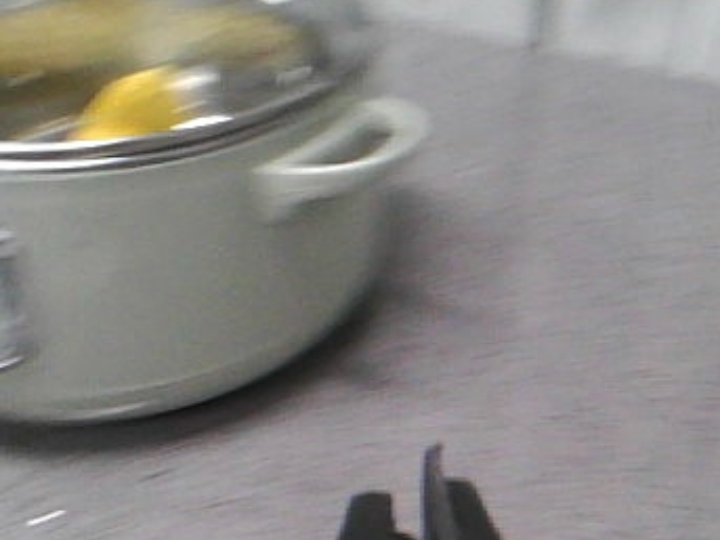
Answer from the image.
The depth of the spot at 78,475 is 430 millimeters.
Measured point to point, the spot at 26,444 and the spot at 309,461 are 121 millimeters apart.
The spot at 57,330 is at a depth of 398 millimeters.
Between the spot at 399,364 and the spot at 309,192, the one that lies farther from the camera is the spot at 399,364.
